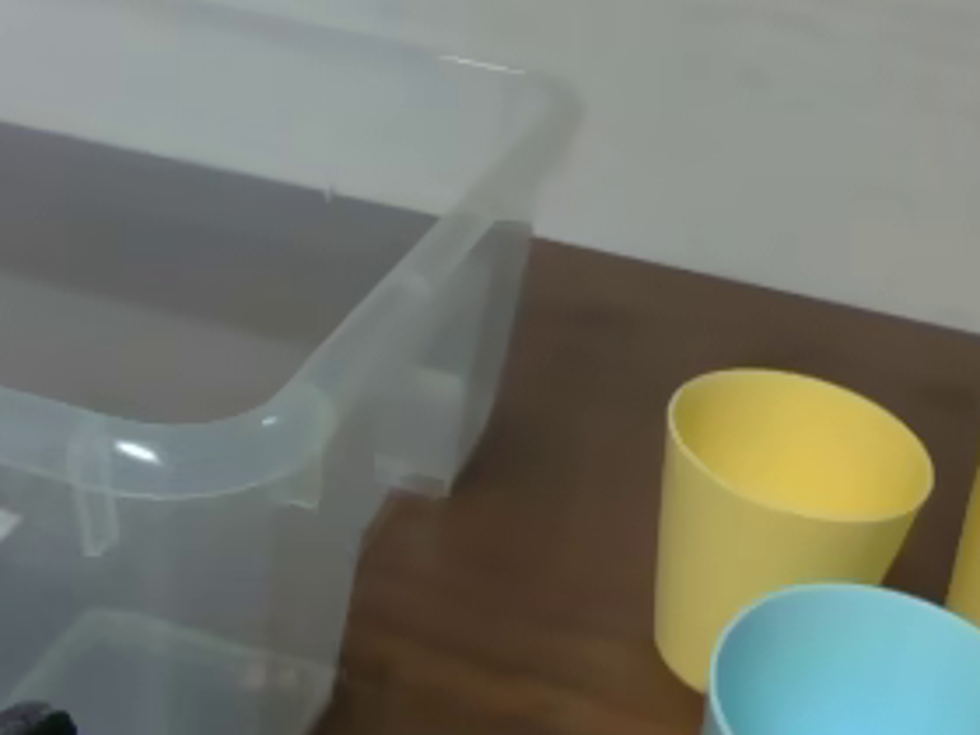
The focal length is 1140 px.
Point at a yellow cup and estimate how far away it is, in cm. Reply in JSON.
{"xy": [803, 474], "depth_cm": 35.6}
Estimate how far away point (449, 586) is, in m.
0.370
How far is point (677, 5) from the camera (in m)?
0.549
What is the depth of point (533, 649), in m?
0.352
